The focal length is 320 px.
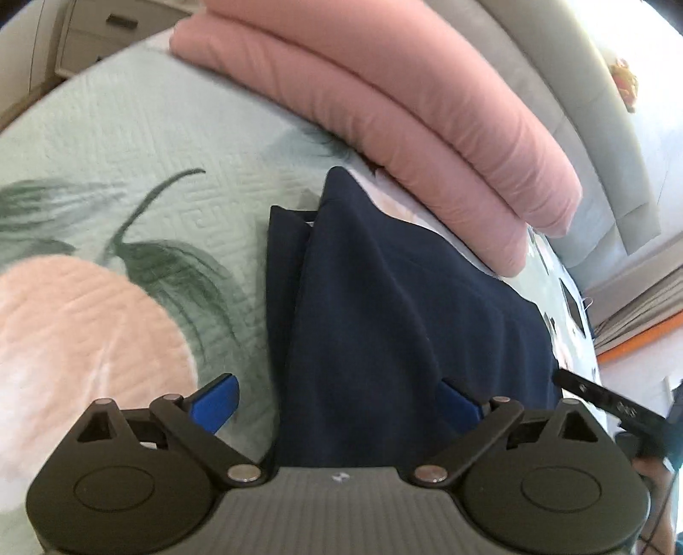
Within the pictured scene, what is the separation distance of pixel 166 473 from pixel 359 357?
138mm

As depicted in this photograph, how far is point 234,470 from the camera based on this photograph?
2.41 inches

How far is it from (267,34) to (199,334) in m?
0.297

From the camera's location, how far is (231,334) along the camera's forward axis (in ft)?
0.575

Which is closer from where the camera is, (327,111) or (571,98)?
(327,111)

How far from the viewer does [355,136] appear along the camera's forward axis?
0.323 metres

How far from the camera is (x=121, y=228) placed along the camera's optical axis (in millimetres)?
153

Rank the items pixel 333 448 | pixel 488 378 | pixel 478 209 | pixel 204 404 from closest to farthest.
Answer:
pixel 204 404
pixel 333 448
pixel 488 378
pixel 478 209

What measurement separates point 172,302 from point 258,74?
25.3cm

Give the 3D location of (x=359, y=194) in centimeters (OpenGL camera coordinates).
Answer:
(1.8, 9.1, -25.0)

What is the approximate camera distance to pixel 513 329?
307 millimetres

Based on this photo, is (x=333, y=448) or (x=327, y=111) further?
(x=327, y=111)

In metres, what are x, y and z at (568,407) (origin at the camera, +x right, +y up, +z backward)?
(0.072, -0.031, -0.078)

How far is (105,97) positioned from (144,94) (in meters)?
0.037

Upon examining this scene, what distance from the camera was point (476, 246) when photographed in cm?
43.8

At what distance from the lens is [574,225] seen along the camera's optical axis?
41.13 inches

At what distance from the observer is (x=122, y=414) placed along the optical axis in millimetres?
77

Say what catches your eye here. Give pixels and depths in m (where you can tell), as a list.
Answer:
- dark navy garment [401,324]: 0.201 m
- nightstand [98,38]
- pink quilt [409,102]: 0.284 m
- green floral bedspread [111,222]: 0.150 m
